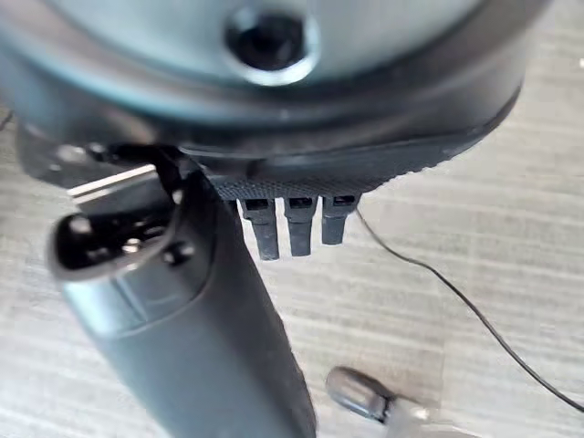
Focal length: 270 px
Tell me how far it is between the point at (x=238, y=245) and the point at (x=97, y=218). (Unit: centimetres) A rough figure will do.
3

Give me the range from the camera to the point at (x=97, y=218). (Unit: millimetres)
52

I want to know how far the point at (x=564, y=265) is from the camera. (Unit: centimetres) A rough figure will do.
57

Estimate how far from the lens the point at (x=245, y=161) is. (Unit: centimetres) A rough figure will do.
6

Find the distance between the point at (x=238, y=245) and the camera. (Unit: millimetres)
63

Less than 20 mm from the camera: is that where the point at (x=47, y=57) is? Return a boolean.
False

